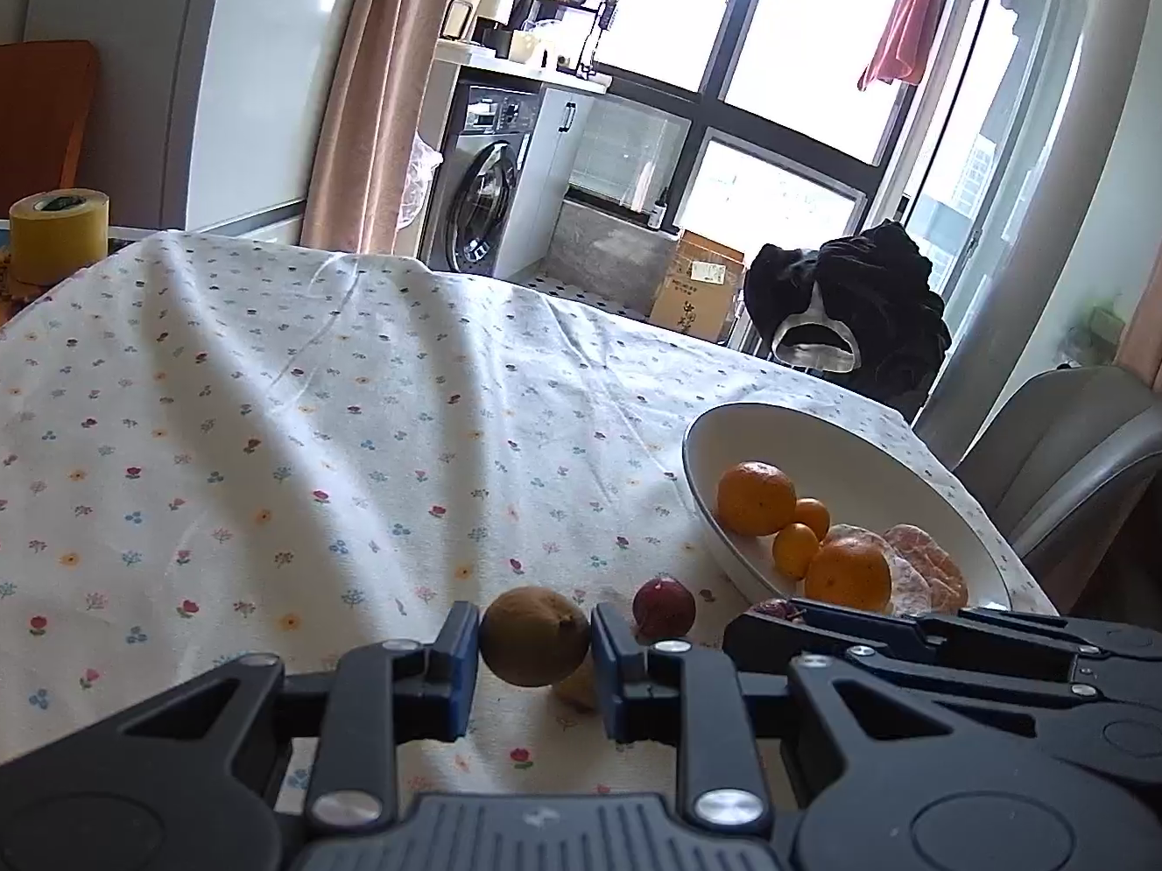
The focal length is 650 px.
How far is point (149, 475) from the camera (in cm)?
23.9
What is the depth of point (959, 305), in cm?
131.7
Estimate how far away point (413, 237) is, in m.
1.56
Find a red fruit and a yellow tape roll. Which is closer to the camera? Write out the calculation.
Red fruit: pixel (665, 607), depth ≈ 24.1 cm
Yellow tape roll: pixel (56, 228), depth ≈ 33.0 cm
Comparison: 24.1 < 33.0
Answer: red fruit
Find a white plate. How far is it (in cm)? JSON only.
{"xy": [863, 485], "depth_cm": 37.0}
